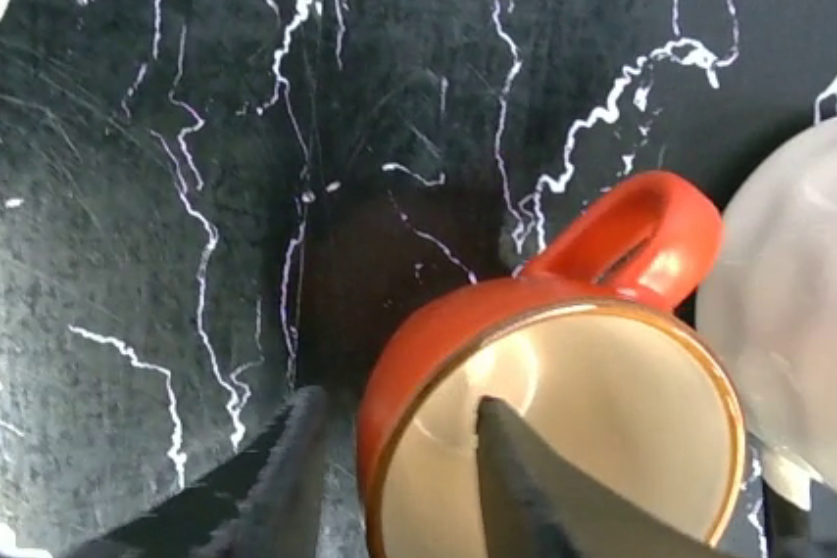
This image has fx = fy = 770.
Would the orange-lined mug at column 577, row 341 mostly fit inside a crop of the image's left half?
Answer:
No.
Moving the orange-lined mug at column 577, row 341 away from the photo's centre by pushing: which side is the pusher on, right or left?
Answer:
Left.
